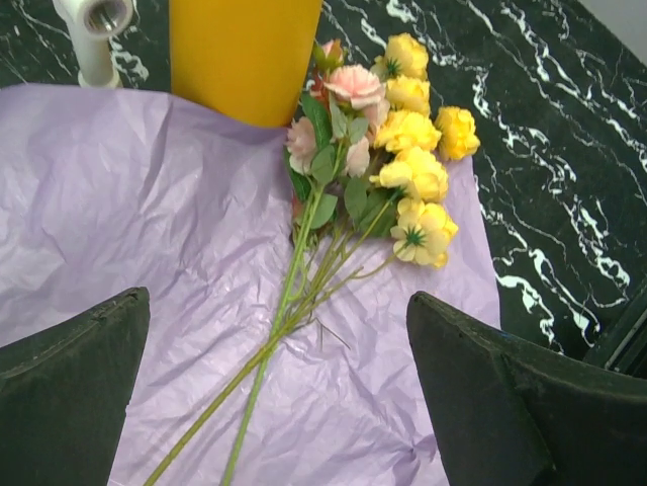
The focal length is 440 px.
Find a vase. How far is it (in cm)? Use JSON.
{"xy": [242, 41], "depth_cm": 29.2}
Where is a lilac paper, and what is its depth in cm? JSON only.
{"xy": [66, 194], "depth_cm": 34.1}
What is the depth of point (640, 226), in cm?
49.6
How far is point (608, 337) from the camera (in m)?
0.450
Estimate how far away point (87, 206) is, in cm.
34.3
